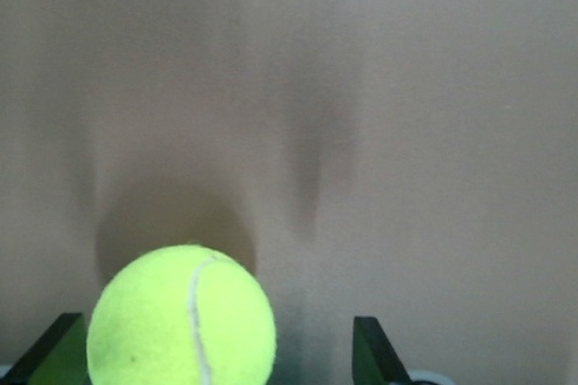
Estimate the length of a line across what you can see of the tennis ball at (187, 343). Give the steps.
Real span ≈ 5.9 cm
Edges: (88, 343), (274, 343)
Span in pixels = 274 - 88 = 186 px
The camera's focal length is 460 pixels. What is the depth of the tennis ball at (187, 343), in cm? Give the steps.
Distance = focal length · real span / span in pixels = 460 · 5.9 / 186 = 14.6 cm
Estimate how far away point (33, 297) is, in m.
0.191
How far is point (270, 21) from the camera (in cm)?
18.0
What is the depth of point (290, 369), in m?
0.202
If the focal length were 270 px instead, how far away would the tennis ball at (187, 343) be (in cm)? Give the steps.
Distance = focal length · real span / span in pixels = 270 · 5.9 / 186 = 8.6 cm
